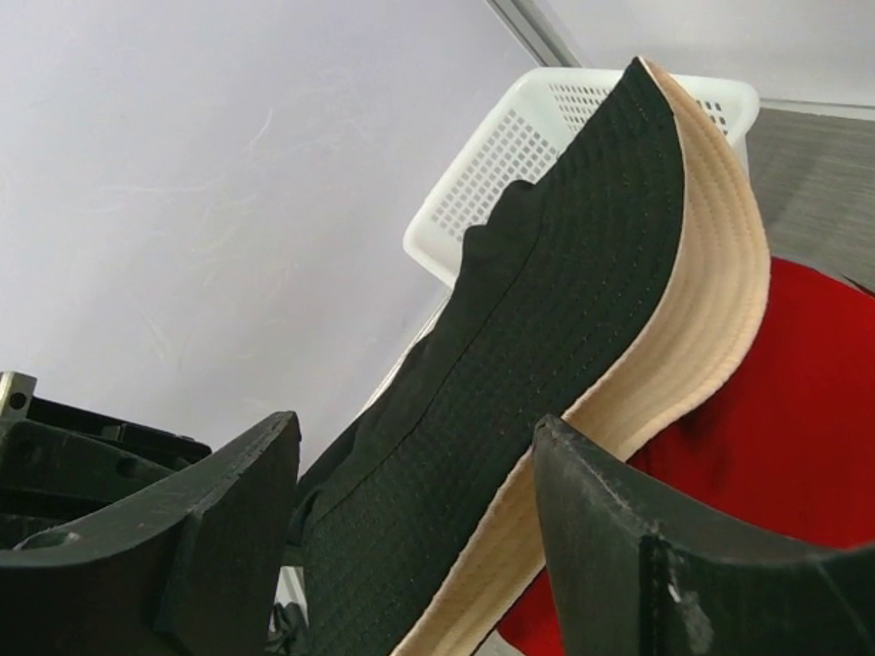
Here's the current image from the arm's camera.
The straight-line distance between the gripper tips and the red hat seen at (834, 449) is 17 cm.
